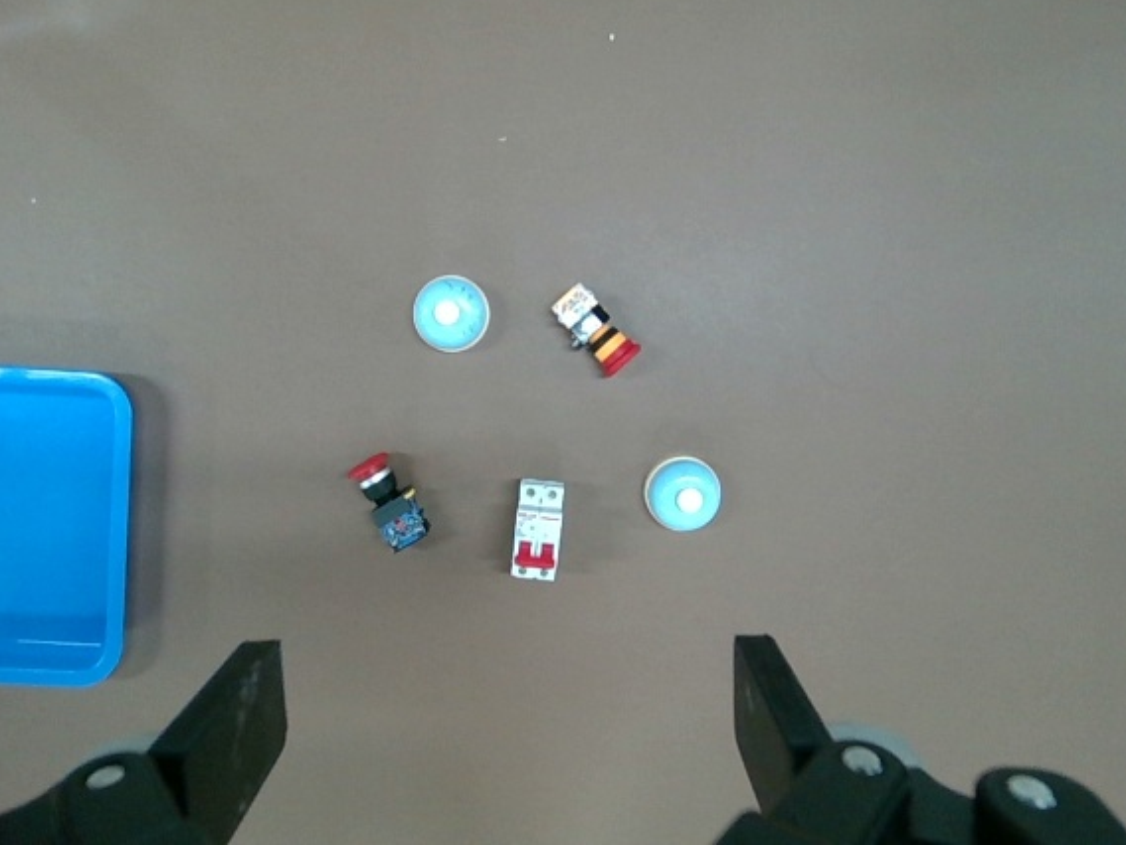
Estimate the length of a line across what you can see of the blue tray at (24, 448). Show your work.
Physical span ≈ 26.2 cm
Edges: (16, 683), (27, 369)
Apparent span = √((27 - 16)² + (683 - 369)²) = 314 px
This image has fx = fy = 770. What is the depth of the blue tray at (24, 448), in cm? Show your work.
Depth = focal length × physical span / apparent span = 770 × 26.2 / 314 = 64.2 cm
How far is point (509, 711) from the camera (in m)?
0.669
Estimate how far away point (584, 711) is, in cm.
67.0
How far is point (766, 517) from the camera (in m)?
0.666
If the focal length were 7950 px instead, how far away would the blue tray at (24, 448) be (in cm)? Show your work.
Depth = focal length × physical span / apparent span = 7950 × 26.2 / 314 = 663.3 cm
